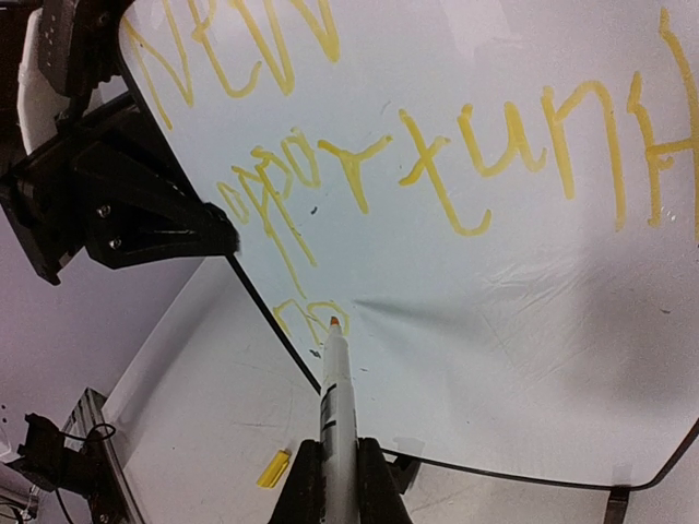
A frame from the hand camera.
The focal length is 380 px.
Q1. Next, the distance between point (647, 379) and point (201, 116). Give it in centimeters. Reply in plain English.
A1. It's about 18.5 cm.

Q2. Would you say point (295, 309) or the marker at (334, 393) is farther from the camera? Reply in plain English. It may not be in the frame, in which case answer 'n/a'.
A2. Farther: point (295, 309)

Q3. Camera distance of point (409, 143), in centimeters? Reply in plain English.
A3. Point (409, 143) sits about 9.2 cm away.

